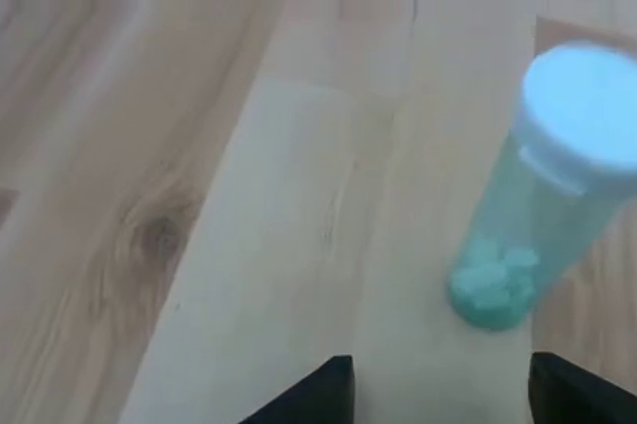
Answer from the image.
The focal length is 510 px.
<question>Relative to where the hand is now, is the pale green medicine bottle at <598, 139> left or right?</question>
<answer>right</answer>
